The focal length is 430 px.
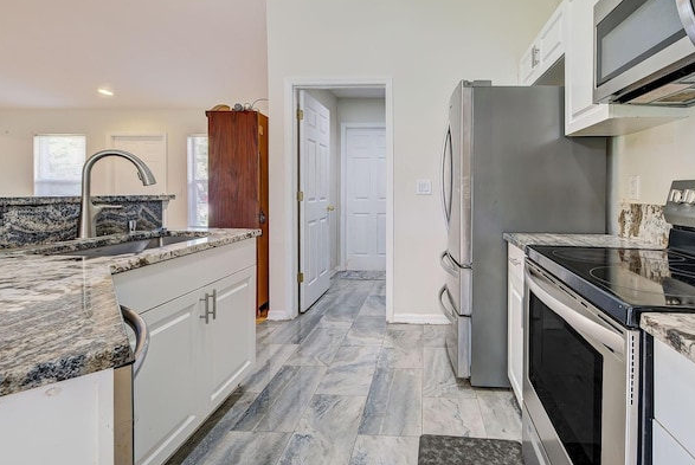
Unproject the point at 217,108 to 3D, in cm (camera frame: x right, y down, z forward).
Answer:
(-114, -109, 381)

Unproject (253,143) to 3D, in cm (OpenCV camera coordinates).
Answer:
(-77, -73, 358)

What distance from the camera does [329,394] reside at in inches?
88.0

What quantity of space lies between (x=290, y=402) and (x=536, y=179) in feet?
5.49

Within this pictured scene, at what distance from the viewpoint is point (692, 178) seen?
1532 mm

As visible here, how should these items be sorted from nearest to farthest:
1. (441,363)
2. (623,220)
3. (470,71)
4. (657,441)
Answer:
(657,441)
(623,220)
(441,363)
(470,71)

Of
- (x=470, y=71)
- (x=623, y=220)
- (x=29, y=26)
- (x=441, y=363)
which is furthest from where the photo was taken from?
(x=29, y=26)

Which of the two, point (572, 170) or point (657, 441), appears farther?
point (572, 170)

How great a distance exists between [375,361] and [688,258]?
5.77 ft

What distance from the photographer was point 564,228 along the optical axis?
2183 mm

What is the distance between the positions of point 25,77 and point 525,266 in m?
7.03

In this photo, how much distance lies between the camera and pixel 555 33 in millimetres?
2229

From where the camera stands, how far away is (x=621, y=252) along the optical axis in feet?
4.87

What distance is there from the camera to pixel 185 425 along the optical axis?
5.27 ft

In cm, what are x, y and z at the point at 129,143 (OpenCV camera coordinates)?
(-353, -144, 708)

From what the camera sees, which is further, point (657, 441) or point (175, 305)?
point (175, 305)

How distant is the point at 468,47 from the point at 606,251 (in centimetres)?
236

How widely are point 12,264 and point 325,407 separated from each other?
1424mm

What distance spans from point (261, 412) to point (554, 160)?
6.25 ft

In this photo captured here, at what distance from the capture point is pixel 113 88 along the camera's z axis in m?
6.24

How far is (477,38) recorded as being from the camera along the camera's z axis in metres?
3.32

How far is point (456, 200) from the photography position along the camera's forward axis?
236cm

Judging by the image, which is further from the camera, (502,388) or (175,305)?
(502,388)
